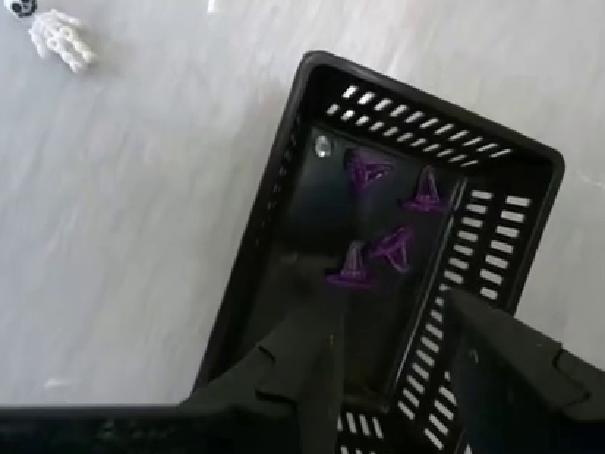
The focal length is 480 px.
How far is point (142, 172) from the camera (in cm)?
20.3
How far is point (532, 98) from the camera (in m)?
0.242
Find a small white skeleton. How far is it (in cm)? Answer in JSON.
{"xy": [53, 30], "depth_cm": 18.0}
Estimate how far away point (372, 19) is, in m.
0.217
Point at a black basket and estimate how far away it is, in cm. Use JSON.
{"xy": [353, 106], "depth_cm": 19.2}
